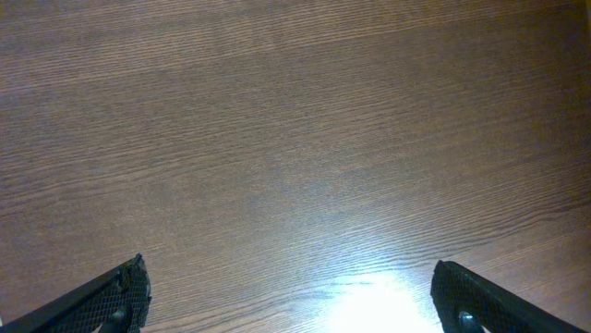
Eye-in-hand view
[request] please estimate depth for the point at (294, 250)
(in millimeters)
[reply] 324 millimeters
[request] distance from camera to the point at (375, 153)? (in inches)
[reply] 13.5 inches
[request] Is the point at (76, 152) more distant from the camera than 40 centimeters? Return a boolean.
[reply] False
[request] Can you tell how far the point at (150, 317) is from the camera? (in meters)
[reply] 0.294 meters
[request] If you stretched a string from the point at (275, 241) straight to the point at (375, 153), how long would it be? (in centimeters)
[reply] 14.9 centimeters
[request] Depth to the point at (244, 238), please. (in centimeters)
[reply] 31.3 centimeters
